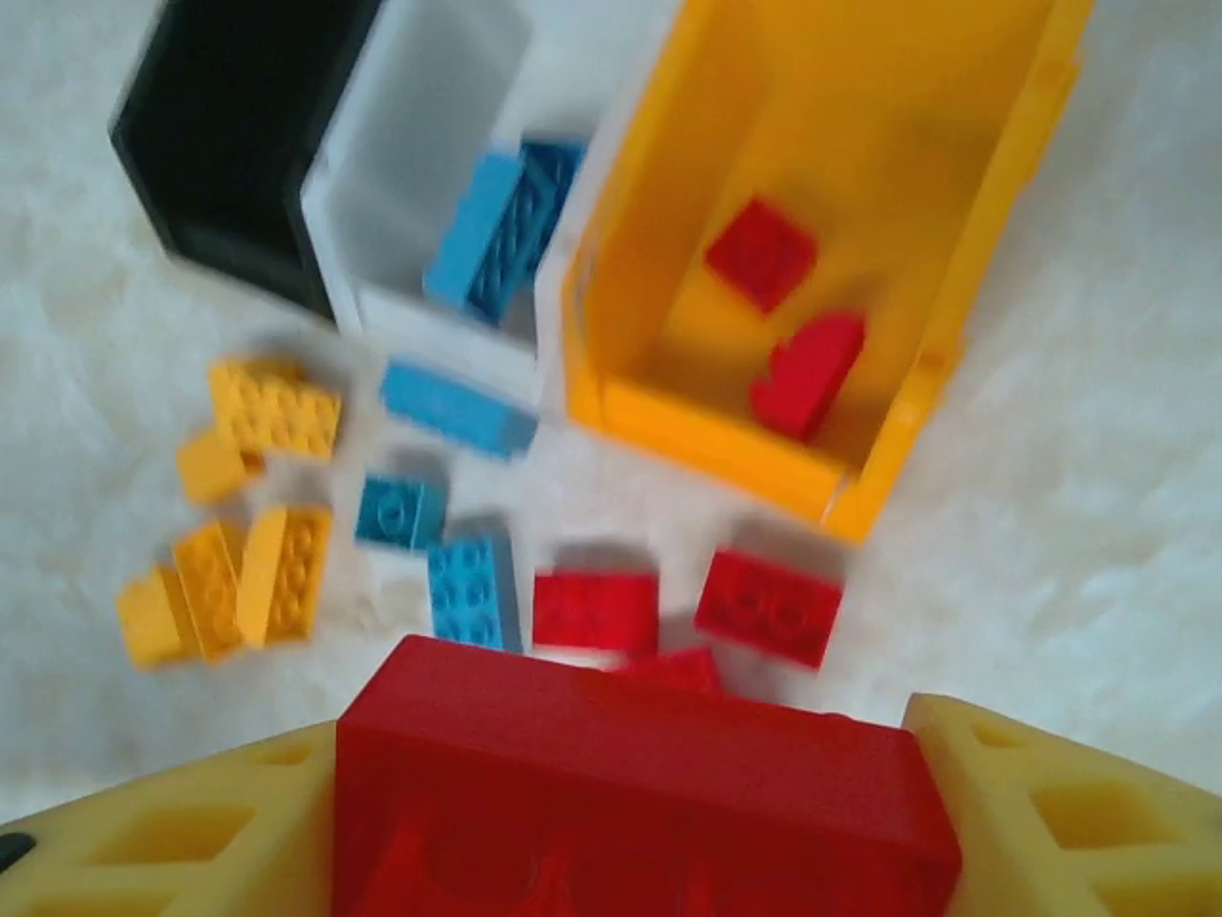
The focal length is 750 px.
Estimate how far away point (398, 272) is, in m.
0.340
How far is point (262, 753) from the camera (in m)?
0.079
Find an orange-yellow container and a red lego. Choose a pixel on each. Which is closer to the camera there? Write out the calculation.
Orange-yellow container: at (860, 115), depth ~ 30.1 cm
Red lego: at (650, 736), depth ~ 7.5 cm
Compare the depths: 7.5 < 30.1
Answer: red lego
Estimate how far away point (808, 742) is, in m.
0.077
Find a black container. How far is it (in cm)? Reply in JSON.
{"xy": [230, 134], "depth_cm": 36.3}
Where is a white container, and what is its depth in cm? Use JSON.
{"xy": [421, 134], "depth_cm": 31.7}
